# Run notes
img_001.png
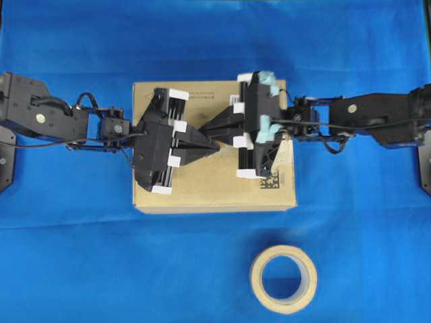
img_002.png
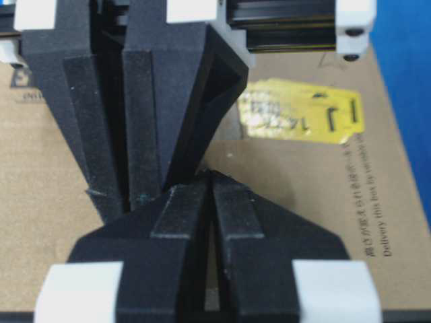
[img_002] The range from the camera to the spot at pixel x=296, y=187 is 0.185 m.
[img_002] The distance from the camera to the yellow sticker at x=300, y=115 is 0.204 m.
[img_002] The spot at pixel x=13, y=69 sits 0.201 m from the camera.
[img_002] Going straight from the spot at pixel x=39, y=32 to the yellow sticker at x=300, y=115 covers 0.125 m.
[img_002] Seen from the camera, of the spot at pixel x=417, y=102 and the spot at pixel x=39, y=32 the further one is the spot at pixel x=417, y=102.
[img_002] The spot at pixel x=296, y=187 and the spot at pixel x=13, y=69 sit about 0.139 m from each other.
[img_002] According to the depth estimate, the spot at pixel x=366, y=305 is 0.065 m from the camera.
